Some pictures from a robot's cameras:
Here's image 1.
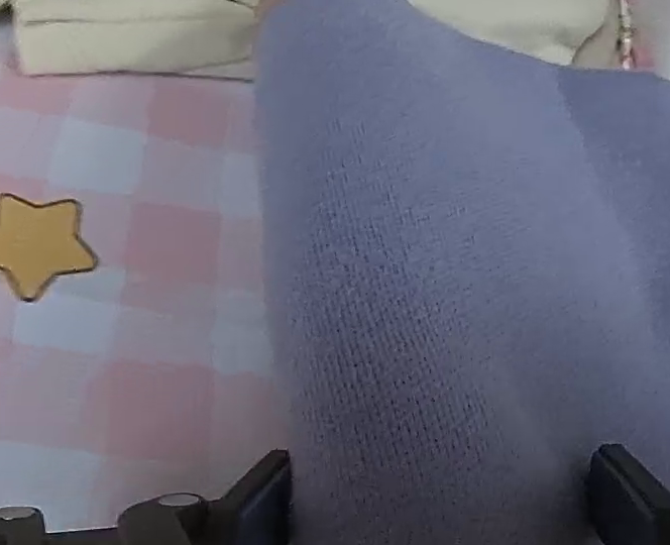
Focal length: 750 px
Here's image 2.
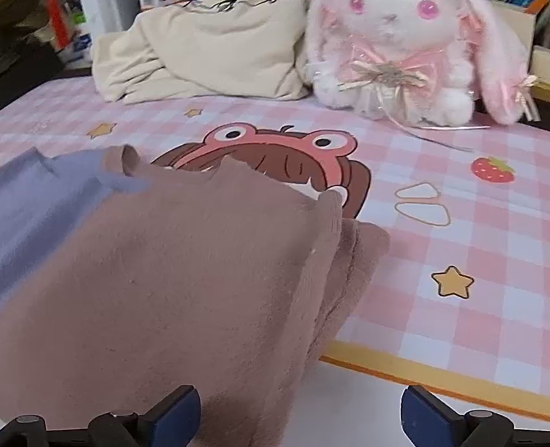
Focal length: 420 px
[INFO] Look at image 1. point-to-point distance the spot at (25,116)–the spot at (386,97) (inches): 4
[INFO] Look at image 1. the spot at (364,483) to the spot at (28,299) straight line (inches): 4
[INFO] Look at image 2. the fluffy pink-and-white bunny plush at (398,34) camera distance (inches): 13
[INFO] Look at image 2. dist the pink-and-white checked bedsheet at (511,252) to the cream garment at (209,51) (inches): 16
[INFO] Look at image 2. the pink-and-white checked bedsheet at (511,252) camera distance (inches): 10
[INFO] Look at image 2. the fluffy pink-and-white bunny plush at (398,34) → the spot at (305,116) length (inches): 5
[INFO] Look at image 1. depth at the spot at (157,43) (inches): 9
